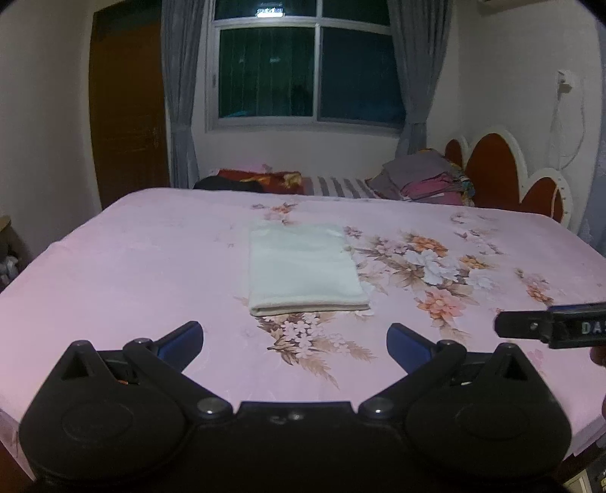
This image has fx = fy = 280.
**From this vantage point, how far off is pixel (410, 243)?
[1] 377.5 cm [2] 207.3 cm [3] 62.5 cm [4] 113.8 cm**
3

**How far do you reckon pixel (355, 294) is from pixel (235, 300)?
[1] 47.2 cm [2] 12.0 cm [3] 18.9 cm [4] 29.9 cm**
3

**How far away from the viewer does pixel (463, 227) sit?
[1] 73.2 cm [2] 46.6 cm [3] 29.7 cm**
1

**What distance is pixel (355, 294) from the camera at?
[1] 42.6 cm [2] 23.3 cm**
1

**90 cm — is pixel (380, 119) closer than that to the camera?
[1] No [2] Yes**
1

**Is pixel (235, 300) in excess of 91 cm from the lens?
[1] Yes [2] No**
2

